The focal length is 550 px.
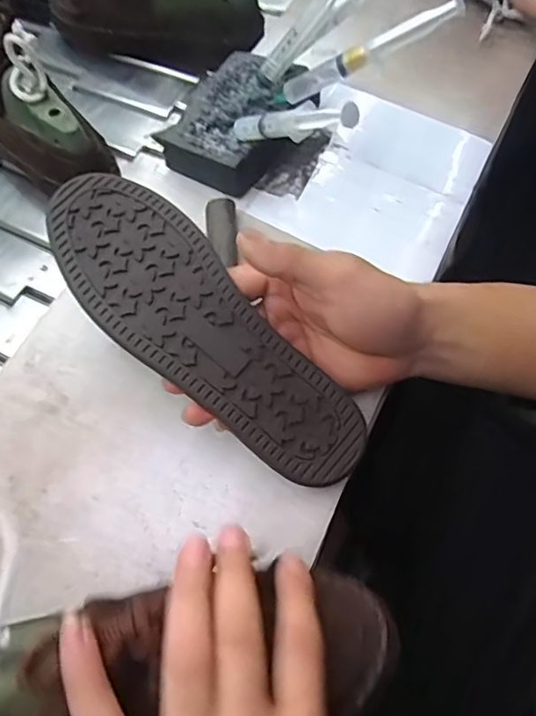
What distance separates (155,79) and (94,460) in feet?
1.56

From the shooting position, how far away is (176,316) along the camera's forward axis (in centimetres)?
32.5

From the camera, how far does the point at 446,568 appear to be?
0.50m

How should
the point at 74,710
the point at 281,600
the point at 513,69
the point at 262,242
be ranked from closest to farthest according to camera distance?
the point at 74,710, the point at 281,600, the point at 262,242, the point at 513,69

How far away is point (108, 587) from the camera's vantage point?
1.057 ft

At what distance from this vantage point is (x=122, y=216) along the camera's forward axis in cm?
34.3

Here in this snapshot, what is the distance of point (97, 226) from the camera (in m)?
0.34

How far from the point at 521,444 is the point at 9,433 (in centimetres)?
41.8

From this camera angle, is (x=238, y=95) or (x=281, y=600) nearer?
(x=281, y=600)

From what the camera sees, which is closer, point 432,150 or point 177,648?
point 177,648

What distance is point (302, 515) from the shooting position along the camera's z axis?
338 mm

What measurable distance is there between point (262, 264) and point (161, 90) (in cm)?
44.2

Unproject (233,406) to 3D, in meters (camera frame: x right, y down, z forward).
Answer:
(-0.020, 0.028, 0.320)

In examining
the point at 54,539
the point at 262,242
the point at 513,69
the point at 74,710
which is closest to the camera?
the point at 74,710

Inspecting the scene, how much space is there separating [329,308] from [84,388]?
18.2cm

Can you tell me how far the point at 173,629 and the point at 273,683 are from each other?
0.157 ft

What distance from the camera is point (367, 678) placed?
0.27 meters

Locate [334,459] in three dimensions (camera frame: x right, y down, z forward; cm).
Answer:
(4.0, 6.1, 32.9)

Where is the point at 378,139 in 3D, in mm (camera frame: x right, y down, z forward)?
(95, -187, 470)

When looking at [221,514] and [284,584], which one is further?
[221,514]

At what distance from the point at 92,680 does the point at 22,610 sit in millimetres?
120

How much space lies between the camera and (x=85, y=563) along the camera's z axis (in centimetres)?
33.0

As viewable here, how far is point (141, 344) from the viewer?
1.050 feet
